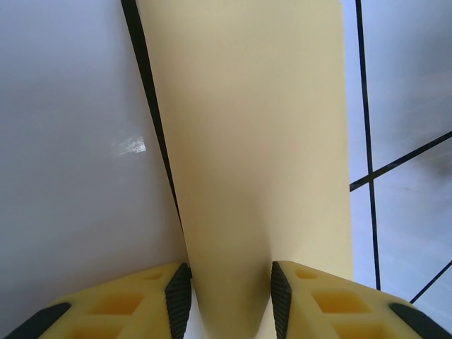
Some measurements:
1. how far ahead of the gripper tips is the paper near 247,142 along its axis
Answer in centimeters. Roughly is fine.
2 cm
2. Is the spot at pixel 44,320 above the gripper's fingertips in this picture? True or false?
False
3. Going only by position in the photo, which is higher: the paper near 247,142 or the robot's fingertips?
The paper near 247,142
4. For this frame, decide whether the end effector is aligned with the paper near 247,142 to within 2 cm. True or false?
False
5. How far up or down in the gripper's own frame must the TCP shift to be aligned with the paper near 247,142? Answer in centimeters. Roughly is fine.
4 cm up
